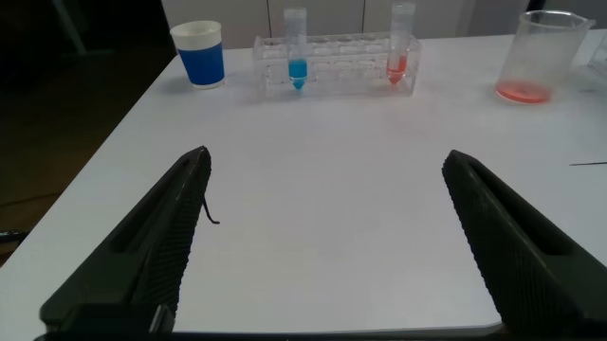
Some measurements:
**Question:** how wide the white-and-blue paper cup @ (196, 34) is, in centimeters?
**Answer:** Best guess: 6.4 centimeters.

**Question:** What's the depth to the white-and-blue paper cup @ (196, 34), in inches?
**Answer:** Around 17.7 inches.

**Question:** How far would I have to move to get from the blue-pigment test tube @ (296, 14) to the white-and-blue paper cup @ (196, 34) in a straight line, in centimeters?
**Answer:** ~15.2 centimeters

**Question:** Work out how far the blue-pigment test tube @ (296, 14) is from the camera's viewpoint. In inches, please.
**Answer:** It's 16.3 inches away.

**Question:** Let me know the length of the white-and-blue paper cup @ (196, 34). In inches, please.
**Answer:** My estimate is 4.1 inches.

